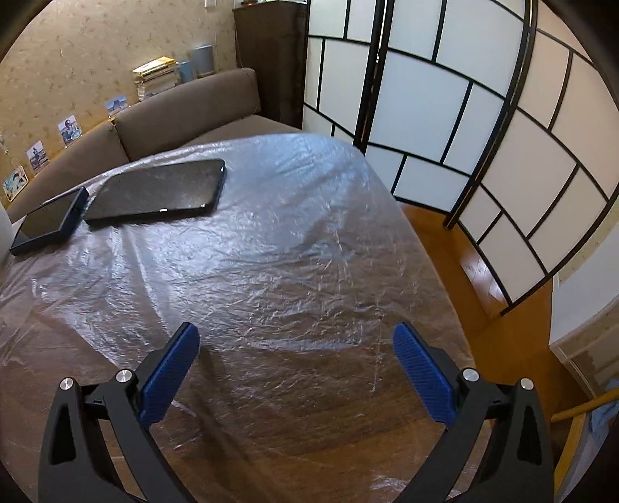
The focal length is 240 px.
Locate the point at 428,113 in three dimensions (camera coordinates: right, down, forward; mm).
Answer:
(619, -706, 862)

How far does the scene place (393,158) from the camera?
1129 mm

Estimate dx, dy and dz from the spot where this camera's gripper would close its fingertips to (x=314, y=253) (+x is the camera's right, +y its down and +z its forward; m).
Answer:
(0.008, -0.041, 0.016)

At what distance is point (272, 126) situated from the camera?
4.102 feet

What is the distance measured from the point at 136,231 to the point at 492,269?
63.24 inches

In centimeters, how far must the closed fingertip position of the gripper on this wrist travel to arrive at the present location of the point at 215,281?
5.6

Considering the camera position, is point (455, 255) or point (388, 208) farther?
point (455, 255)

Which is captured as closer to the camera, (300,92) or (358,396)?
(358,396)

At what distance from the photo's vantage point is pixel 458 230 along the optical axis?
4.400 ft

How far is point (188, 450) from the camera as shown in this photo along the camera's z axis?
0.077 metres

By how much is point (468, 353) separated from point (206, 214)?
0.653 ft

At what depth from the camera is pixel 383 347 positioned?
112 mm

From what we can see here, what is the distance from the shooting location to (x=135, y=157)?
96.1 cm

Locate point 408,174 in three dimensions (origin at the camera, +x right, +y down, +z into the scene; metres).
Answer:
(0.609, -0.484, 1.178)

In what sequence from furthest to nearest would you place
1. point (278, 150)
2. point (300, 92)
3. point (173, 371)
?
point (300, 92) → point (278, 150) → point (173, 371)

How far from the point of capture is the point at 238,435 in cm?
8.5

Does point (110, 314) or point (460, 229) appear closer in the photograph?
point (110, 314)

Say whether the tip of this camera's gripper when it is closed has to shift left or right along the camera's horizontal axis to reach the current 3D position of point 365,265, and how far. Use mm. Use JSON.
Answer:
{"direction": "right", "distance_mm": 38}

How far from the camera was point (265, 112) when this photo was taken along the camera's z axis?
1.452 metres

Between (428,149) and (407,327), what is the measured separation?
127.0 centimetres

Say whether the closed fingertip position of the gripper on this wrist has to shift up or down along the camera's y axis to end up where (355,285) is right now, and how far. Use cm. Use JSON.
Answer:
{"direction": "up", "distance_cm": 2.2}

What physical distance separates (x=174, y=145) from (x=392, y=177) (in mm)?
1260

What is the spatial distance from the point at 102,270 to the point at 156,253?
0.051 m

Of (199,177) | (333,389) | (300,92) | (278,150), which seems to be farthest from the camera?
(300,92)

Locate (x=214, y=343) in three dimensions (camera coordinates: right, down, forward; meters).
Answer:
(-0.044, 0.042, 0.111)

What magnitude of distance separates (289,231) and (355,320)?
0.071 metres

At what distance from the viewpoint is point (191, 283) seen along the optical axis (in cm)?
13.0
